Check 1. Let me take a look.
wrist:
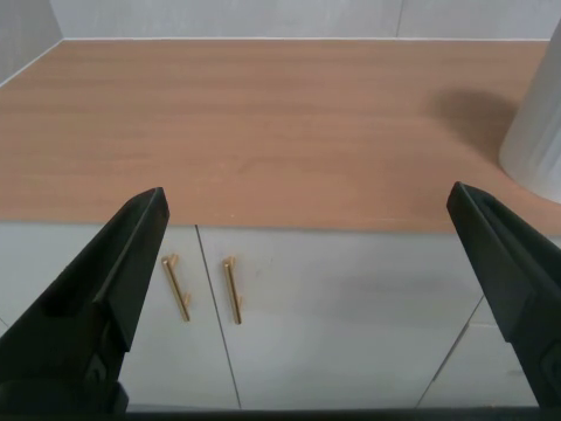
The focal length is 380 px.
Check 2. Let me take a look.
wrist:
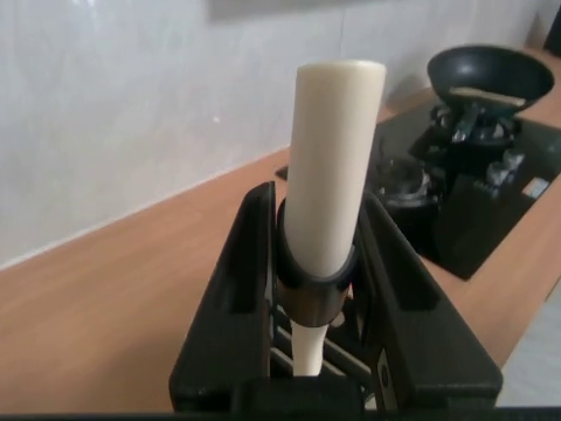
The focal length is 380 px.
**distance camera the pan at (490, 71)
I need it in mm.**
1009 millimeters.

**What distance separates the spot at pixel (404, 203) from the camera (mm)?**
726 millimeters.

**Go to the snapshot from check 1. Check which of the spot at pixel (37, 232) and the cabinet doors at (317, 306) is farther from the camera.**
The cabinet doors at (317, 306).

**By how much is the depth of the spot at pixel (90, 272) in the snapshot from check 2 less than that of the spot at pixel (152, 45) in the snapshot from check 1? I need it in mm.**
327 millimeters.

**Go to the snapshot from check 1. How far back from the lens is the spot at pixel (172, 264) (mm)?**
525 millimeters.

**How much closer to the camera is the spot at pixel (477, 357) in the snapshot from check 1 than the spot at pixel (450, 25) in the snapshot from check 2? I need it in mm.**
560 millimeters.

